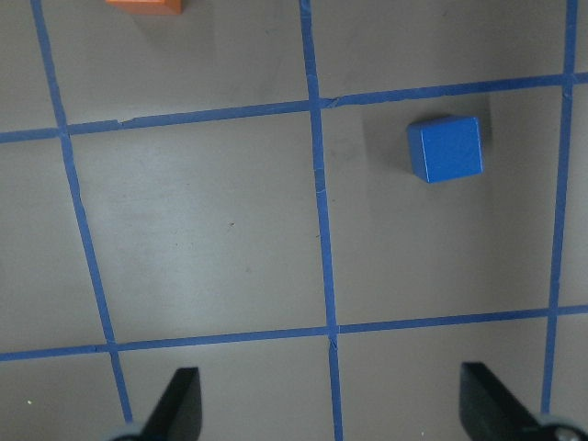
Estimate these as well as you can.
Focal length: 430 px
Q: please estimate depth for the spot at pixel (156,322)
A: 0.470 m
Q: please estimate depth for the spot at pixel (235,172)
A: 0.426 m
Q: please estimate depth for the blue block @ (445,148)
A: 0.365 m
